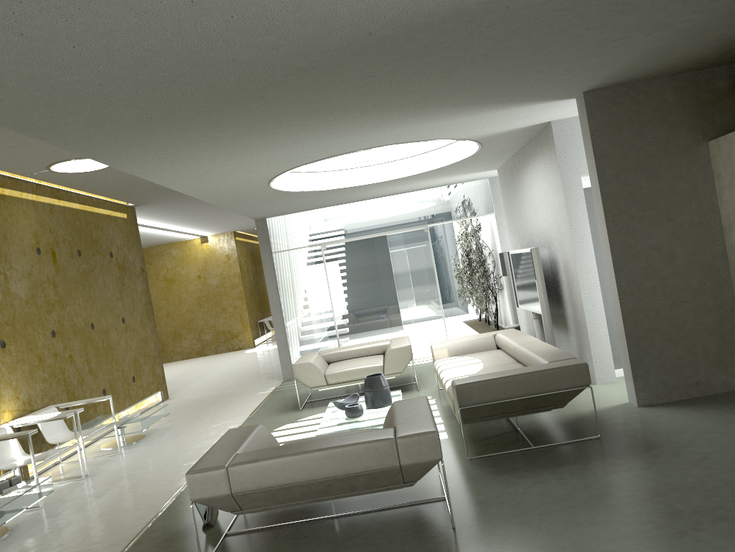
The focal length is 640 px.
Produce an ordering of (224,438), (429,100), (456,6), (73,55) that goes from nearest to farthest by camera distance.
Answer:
(73,55), (456,6), (224,438), (429,100)

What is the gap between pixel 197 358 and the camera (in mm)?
17633

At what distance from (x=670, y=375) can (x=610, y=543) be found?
2.66 m

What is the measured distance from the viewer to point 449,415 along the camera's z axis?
20.4 ft

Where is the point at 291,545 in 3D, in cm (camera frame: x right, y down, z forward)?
(-45, 160, 379)

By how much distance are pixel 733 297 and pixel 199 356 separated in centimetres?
1481

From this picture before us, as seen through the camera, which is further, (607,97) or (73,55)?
(607,97)

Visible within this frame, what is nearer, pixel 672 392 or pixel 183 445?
pixel 672 392

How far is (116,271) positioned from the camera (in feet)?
31.6

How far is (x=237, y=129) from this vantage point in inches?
181

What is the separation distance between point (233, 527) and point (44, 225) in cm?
522

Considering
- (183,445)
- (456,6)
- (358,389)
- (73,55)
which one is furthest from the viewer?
(358,389)

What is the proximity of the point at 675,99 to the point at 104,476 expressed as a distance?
629 centimetres

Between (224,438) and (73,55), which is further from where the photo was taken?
(224,438)

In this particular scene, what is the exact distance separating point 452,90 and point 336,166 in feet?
13.0

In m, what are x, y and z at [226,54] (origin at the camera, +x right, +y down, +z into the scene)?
(-0.70, -1.09, 3.15)

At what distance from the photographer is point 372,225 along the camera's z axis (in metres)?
10.5

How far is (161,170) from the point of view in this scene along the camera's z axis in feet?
18.1

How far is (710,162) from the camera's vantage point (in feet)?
17.5

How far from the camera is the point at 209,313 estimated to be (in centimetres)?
1776

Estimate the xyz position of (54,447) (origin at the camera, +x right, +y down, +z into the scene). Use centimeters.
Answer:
(-354, 194, 722)

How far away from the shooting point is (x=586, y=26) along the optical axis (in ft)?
12.1

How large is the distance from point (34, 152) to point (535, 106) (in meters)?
4.93
